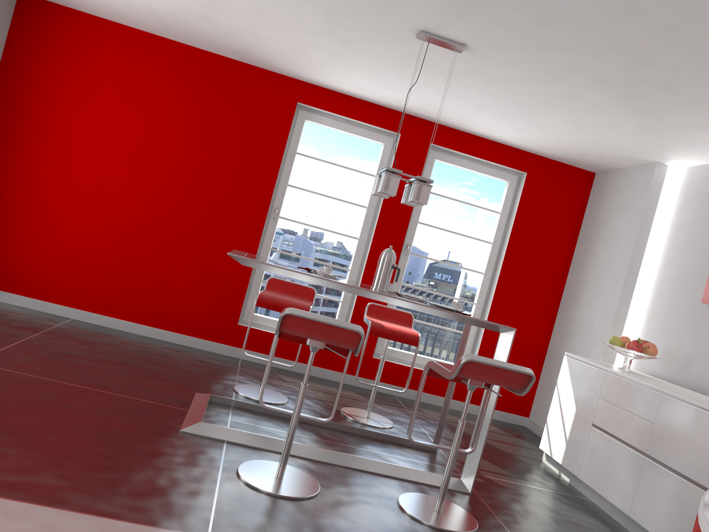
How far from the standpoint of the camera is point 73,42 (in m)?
5.30

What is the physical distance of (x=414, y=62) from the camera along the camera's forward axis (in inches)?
171

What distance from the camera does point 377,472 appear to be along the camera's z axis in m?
3.48

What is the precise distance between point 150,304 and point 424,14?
3.47 meters

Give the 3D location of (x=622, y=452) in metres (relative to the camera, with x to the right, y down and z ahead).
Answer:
(1.69, 1.17, 3.86)

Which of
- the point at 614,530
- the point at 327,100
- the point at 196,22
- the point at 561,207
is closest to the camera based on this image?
the point at 614,530

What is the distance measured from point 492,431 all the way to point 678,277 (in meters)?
2.00

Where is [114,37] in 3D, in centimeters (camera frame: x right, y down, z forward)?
(-209, -199, 534)

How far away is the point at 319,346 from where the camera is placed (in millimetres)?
2968

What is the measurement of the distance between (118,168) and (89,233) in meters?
0.63

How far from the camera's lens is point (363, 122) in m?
5.71

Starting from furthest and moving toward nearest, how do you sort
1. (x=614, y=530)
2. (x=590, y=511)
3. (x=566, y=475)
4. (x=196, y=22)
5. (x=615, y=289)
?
(x=615, y=289) > (x=196, y=22) > (x=566, y=475) > (x=590, y=511) > (x=614, y=530)

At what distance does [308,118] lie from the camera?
5.73m

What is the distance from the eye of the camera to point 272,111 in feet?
18.3

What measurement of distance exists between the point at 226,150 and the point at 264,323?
162 cm

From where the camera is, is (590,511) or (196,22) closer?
(590,511)

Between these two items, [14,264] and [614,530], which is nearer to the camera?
[614,530]

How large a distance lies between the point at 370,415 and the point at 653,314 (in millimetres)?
2444

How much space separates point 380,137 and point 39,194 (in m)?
3.08

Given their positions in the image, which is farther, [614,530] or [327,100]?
[327,100]

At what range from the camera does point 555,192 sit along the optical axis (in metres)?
6.02

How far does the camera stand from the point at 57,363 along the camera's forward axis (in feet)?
13.0

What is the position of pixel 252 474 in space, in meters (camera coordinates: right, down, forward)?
(-0.49, 1.00, 2.96)
